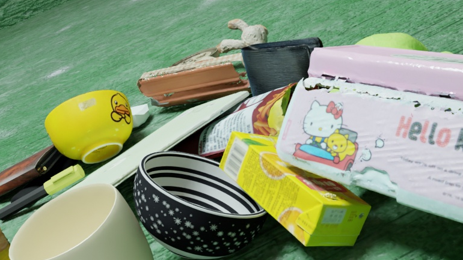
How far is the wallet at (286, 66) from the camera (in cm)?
68.3
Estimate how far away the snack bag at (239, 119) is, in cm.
65.5
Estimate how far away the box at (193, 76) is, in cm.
79.7
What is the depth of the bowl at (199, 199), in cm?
48.8
